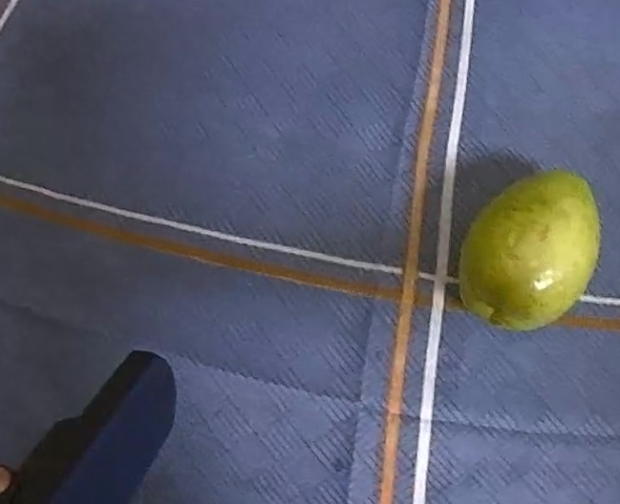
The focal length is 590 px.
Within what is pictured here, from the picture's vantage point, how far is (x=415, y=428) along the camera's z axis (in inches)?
6.62

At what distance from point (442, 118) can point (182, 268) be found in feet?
0.34

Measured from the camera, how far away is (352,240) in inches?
7.35

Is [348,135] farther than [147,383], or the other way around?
[348,135]

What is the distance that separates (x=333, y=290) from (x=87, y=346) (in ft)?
0.27

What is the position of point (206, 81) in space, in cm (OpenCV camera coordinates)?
(-3.9, -6.1, 20.8)

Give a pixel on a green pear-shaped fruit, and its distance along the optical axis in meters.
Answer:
[533,253], 0.147 meters

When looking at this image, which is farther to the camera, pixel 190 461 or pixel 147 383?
pixel 190 461

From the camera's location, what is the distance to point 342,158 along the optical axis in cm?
19.5

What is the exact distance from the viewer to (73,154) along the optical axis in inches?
7.98

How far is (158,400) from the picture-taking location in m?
0.10

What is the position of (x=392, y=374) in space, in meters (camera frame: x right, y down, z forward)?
(0.024, 0.037, 0.173)

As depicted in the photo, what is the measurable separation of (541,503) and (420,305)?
2.88 inches

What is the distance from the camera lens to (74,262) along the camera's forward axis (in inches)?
7.50

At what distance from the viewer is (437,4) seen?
21.1cm

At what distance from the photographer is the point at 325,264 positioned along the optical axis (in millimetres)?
185

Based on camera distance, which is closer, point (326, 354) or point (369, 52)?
point (326, 354)

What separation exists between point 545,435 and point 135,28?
0.21m
